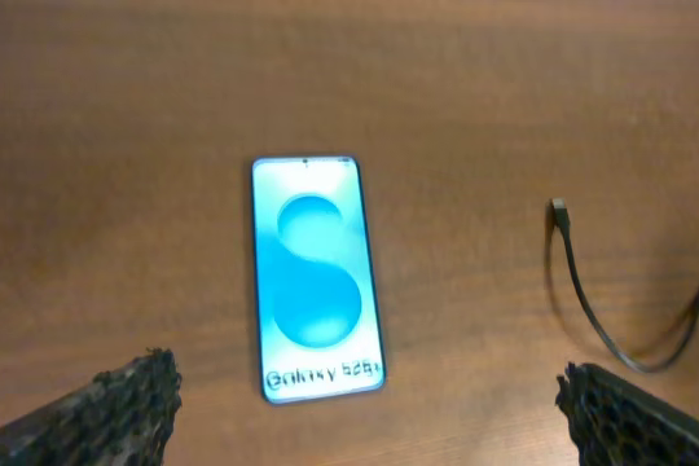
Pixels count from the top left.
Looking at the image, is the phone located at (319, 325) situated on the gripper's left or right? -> left
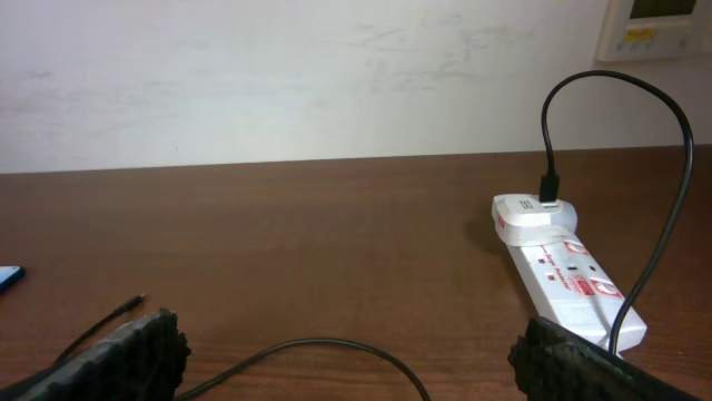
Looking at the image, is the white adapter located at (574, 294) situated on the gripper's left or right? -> right
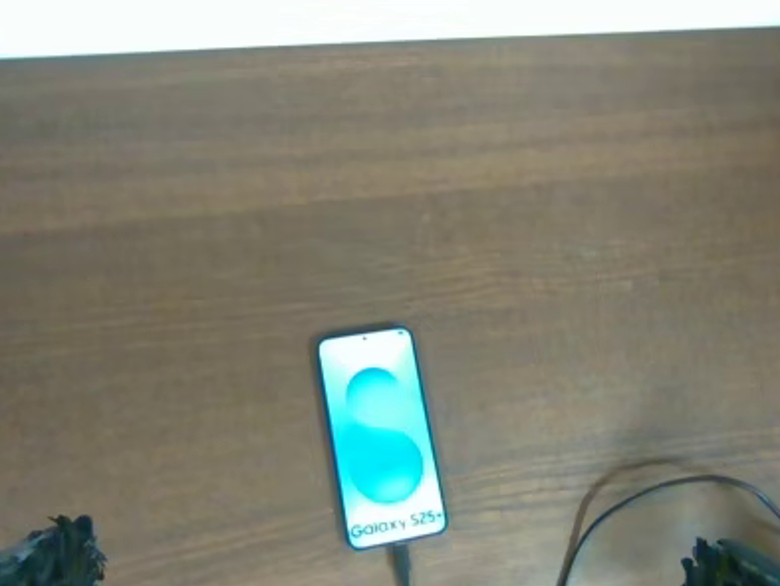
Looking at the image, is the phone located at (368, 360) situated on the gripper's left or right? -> left
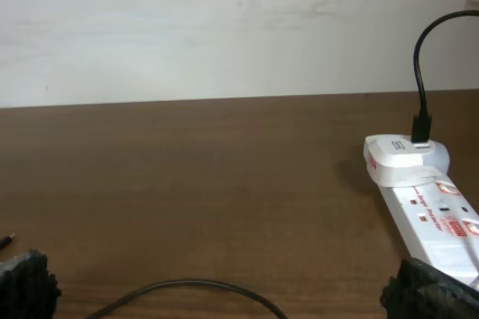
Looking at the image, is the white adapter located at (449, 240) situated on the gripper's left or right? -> right
